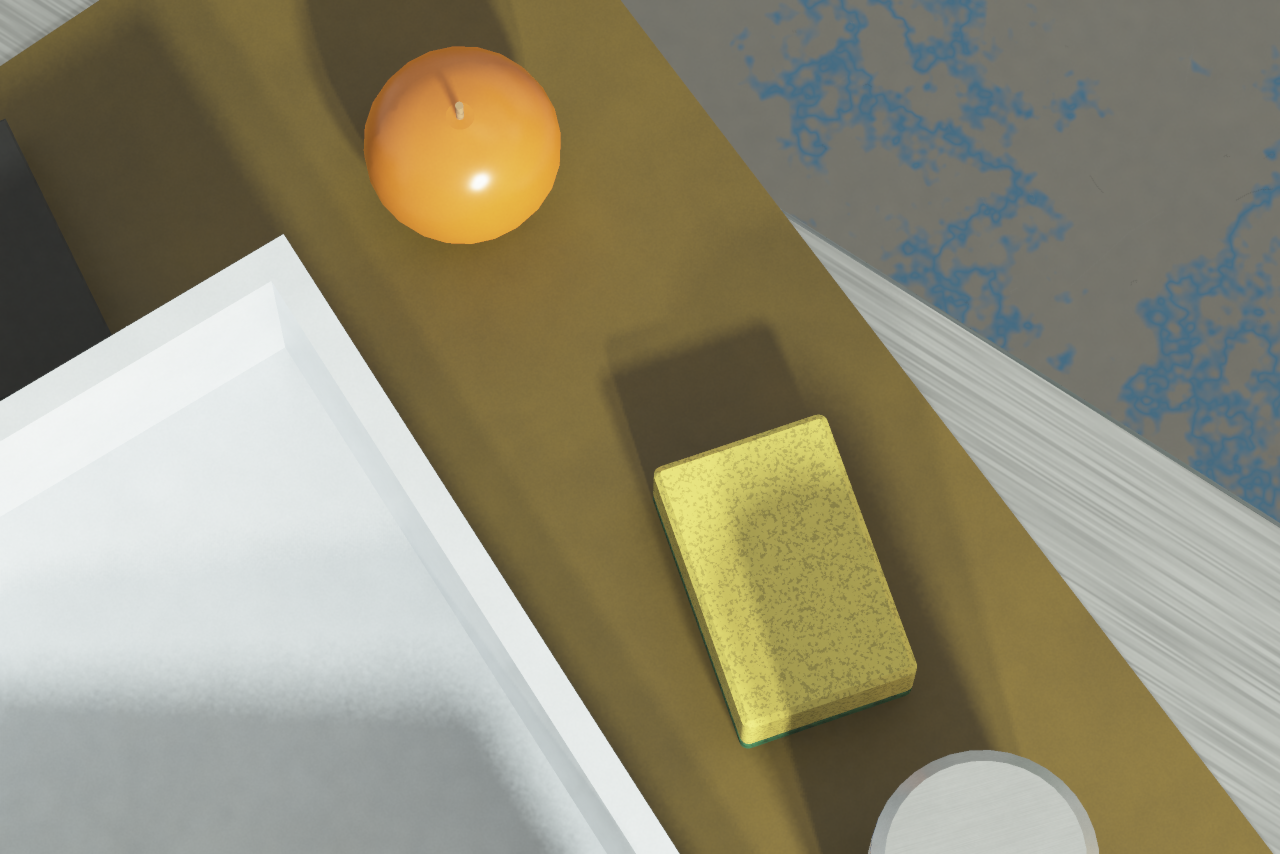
the sponge at [783, 581] range from camera: 5.3 feet
pixel [1080, 826] observed depth: 5.0 feet
closer to viewer pixel [916, 22] vs pixel [362, 580]: pixel [362, 580]
estimated depth of pixel [1011, 798]: 5.0 feet
distance from camera to pixel [918, 773]: 5.0 feet
